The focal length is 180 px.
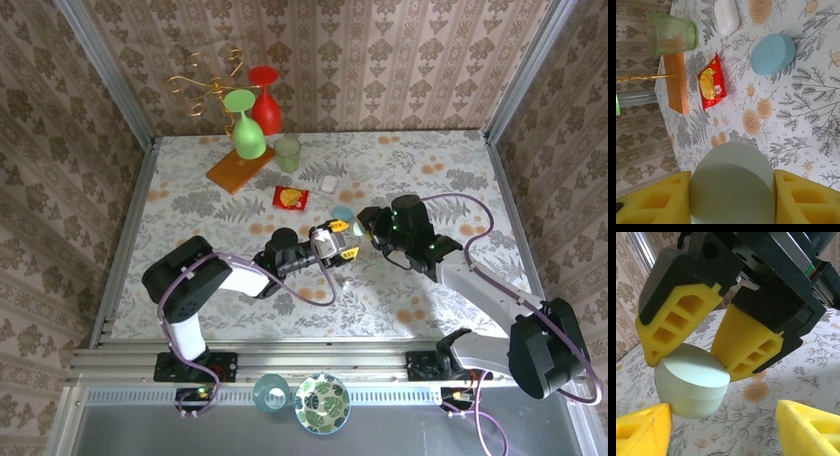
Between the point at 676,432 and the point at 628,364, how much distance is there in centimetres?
31.7

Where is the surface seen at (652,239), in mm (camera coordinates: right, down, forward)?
(-265, -367, 623)

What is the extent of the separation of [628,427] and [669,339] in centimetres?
4.3

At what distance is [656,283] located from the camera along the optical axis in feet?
0.237

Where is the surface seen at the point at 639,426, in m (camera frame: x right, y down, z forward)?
(-0.032, 0.030, 0.065)

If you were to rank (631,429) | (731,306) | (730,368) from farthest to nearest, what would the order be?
1. (731,306)
2. (730,368)
3. (631,429)

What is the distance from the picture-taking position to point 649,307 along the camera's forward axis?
0.249 ft

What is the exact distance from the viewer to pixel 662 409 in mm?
79

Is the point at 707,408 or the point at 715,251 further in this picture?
the point at 707,408

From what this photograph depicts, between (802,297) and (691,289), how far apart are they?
2.05 inches

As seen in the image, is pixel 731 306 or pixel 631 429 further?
pixel 731 306

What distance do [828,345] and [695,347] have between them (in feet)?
0.910

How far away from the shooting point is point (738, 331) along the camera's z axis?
0.124 meters

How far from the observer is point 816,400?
24.1cm

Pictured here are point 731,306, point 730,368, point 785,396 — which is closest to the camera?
point 730,368

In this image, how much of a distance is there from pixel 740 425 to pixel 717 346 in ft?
0.505

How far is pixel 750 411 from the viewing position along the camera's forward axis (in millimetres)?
256

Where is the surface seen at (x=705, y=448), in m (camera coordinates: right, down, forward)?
(-0.028, 0.134, 0.229)

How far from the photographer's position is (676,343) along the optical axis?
93 millimetres

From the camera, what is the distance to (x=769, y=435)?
0.220 meters

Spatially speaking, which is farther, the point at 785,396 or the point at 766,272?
the point at 785,396

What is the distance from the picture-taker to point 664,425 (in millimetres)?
81

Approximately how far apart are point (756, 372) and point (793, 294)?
2.28 inches
